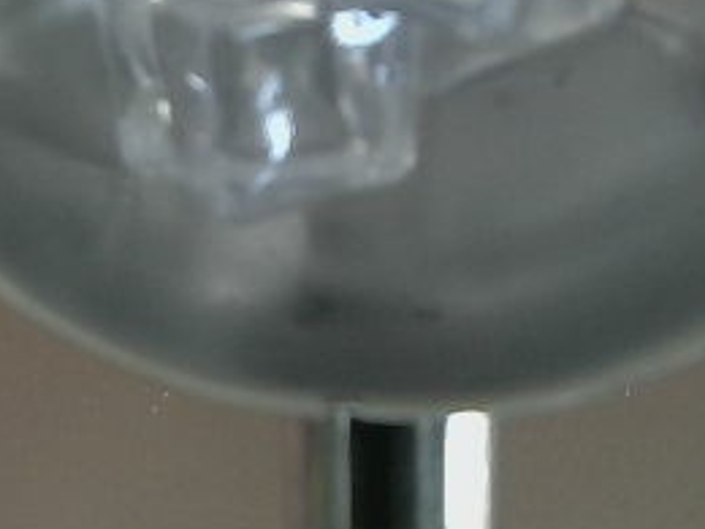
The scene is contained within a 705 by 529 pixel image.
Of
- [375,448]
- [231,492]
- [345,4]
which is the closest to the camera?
[375,448]

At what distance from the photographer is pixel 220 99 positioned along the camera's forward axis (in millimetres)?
98

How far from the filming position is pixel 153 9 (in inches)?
3.80

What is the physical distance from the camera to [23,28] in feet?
0.33

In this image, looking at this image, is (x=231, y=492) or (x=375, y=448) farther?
(x=231, y=492)

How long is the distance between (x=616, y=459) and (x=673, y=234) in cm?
25.4

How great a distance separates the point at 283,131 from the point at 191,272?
1.3 centimetres

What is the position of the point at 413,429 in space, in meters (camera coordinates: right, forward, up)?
(0.003, 0.071, -0.009)

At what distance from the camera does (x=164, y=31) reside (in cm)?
9.7

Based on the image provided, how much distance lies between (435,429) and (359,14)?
3.7 cm

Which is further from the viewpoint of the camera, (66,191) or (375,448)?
(66,191)

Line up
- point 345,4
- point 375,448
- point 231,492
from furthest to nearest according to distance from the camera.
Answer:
point 231,492
point 345,4
point 375,448

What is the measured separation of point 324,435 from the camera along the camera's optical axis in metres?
0.07

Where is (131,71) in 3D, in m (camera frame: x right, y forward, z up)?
(-0.018, 0.098, 0.015)

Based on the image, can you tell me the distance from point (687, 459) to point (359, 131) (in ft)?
0.92

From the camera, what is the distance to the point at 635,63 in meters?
0.10

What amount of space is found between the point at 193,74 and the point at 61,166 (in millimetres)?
15

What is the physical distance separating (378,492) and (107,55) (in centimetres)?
4.5

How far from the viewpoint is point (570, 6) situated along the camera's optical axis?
100mm

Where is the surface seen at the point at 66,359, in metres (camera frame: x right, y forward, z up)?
(-0.076, 0.330, -0.025)

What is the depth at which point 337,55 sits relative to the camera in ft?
0.32

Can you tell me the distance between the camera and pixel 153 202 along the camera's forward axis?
0.10m
